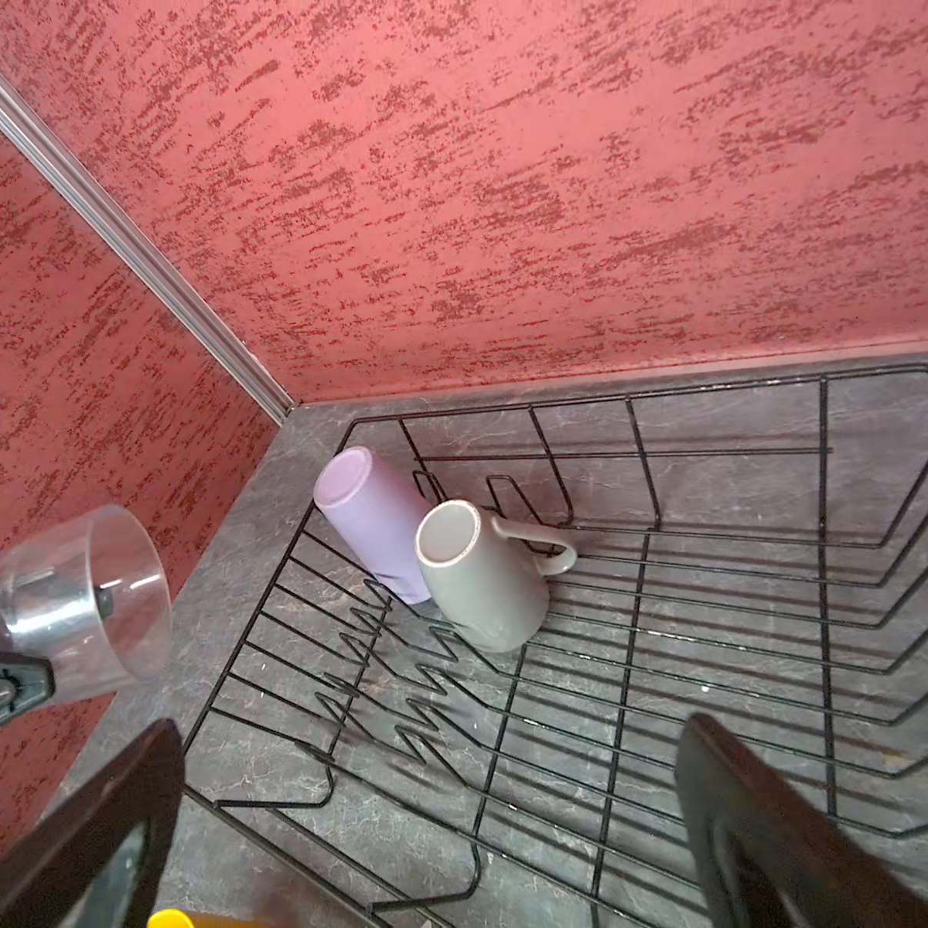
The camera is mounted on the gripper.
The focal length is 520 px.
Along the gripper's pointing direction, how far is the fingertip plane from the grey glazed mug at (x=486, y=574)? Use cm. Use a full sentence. Projected onto the approach axis, the distance from the fingertips to the grey glazed mug at (x=486, y=574) comes to 22.4 centimetres.
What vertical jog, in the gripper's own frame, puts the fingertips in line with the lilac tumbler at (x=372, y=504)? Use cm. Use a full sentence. The TCP, moving up or down in gripper coordinates to center on the lilac tumbler at (x=372, y=504), needs to go 13.2 centimetres down.
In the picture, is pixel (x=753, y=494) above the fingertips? Yes.
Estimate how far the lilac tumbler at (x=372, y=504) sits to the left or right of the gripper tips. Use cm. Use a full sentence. Measured left/right from the fingertips, the lilac tumbler at (x=372, y=504) sits 4.4 centimetres left.
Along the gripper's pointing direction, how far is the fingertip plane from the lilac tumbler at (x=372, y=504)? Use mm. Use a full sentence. Only counting the approach direction, the lilac tumbler at (x=372, y=504) is forward of the fingertip plane by 294 millimetres.
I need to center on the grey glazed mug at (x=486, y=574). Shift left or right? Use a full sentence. For alignment with the grey glazed mug at (x=486, y=574), the direction of travel is right.
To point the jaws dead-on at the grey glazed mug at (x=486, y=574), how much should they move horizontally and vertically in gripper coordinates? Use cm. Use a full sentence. Aligning the claw with the grey glazed mug at (x=486, y=574) in gripper coordinates takes 4.1 centimetres right and 14.1 centimetres down.
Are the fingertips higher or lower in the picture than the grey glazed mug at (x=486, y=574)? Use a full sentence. In the picture, the fingertips appear lower than the grey glazed mug at (x=486, y=574).
